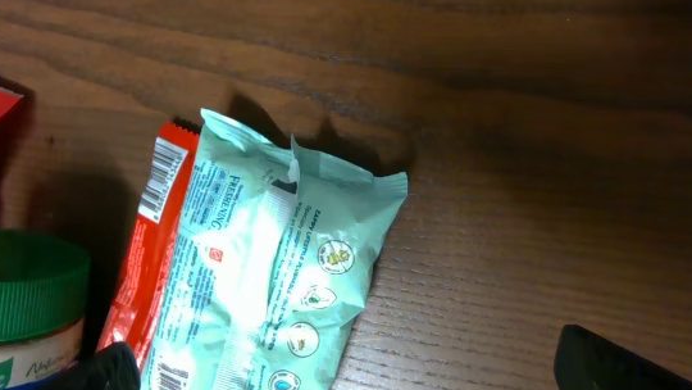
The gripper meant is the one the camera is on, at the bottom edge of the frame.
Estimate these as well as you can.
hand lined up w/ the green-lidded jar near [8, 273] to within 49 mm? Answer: no
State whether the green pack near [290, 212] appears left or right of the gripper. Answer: left
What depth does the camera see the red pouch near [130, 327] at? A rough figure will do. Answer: 179 mm
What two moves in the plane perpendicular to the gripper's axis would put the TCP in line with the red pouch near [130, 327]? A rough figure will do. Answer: left by 89 mm; down by 46 mm
